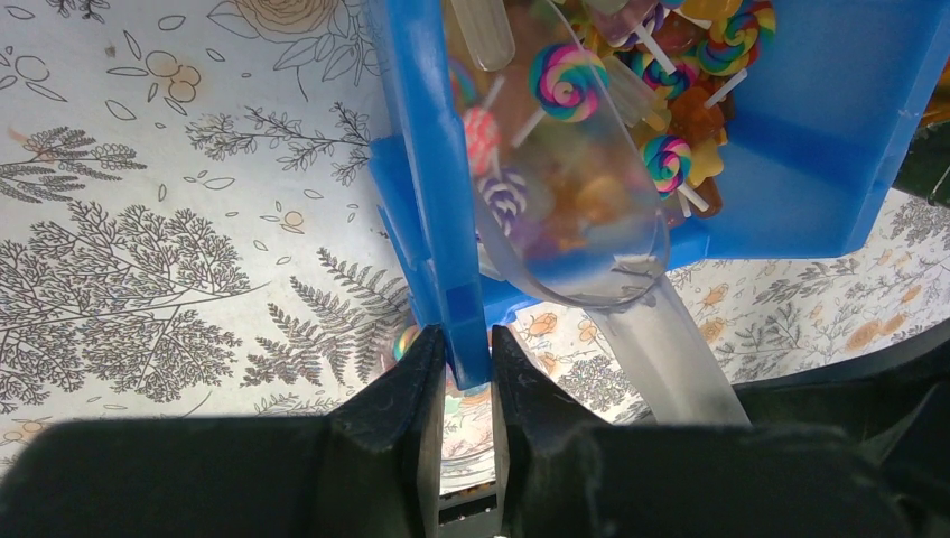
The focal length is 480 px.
(1) How far must you still advance to be level with the blue bin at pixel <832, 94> (inches)?
Solution: 2.4 in
(2) The gripper must shift which way to line up with the blue bin, left or right?
Solution: right
(3) State whether the swirl lollipop at pixel <565, 73> appears left or right of the gripper.
Solution: right
